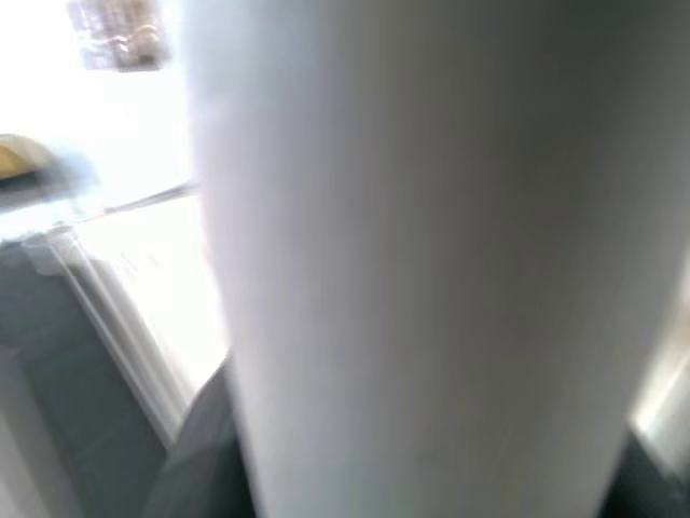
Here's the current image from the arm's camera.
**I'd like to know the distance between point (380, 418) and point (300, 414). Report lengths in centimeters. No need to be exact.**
1 centimetre

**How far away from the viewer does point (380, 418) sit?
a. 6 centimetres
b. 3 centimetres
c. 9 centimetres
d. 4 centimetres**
a

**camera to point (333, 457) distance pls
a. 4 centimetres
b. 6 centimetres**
b

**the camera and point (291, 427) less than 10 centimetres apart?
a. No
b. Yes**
b

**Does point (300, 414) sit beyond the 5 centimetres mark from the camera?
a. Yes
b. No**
a

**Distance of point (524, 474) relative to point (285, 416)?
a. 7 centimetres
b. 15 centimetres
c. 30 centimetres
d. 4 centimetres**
d

